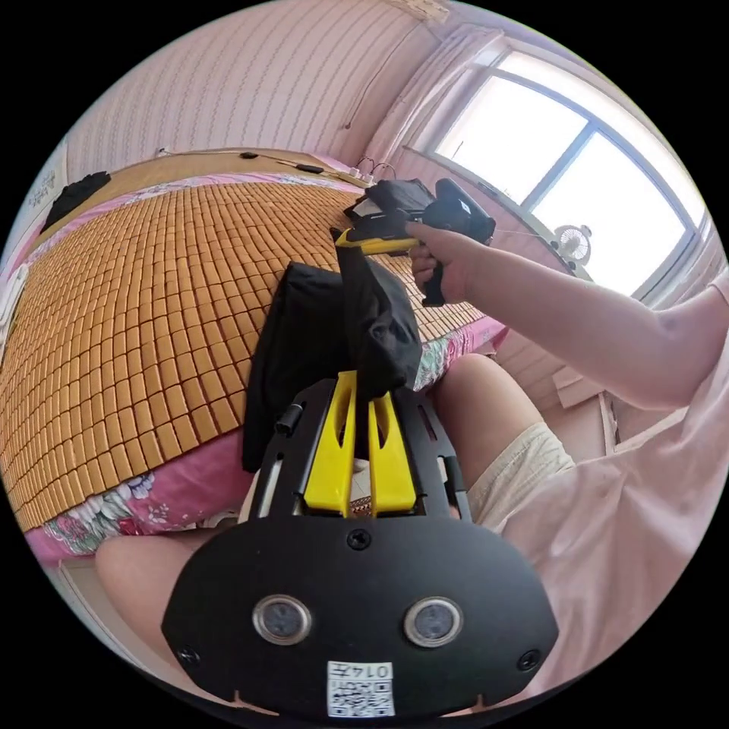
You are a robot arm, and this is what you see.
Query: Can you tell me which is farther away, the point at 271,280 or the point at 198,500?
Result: the point at 271,280
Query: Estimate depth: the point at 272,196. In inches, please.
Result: 23.3 inches
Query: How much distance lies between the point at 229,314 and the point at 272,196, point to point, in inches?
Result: 25.2 inches
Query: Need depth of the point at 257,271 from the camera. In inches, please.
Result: 15.0 inches
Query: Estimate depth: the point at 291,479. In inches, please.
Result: 2.5 inches
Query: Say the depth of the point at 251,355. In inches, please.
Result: 11.6 inches
